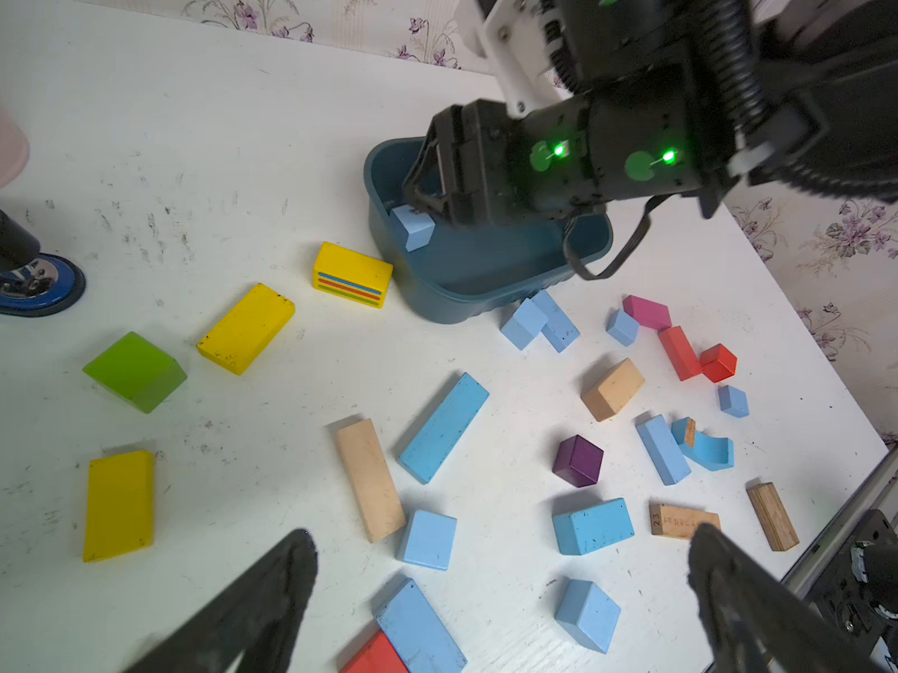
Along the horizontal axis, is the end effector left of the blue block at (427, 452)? Nope.
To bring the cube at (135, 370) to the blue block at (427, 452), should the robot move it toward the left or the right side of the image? right
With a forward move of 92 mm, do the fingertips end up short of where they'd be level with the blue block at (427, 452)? Yep.
